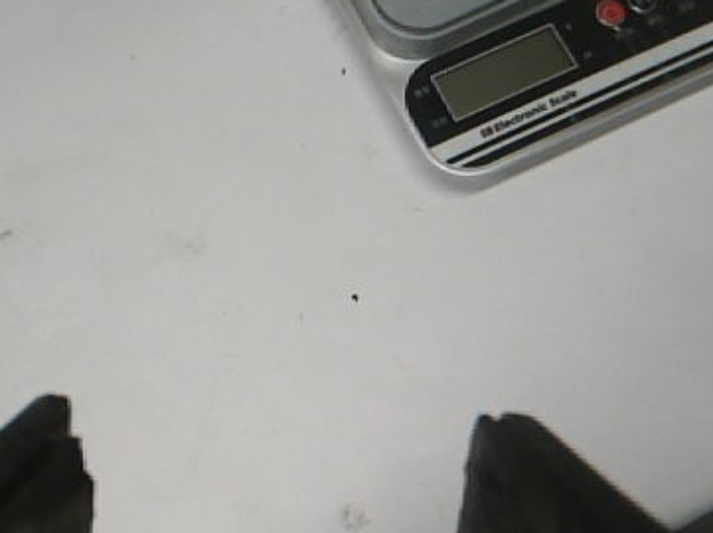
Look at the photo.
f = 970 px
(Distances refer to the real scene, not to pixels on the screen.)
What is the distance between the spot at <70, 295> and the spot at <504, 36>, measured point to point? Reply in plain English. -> ~19.6 centimetres
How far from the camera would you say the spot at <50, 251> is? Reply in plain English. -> The spot at <50, 251> sits about 36.9 centimetres away.
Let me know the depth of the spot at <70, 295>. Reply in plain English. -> Somewhere near 36.4 centimetres.
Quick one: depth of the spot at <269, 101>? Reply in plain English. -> Around 39.3 centimetres.
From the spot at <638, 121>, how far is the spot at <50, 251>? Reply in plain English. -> Roughly 24.0 centimetres in a straight line.
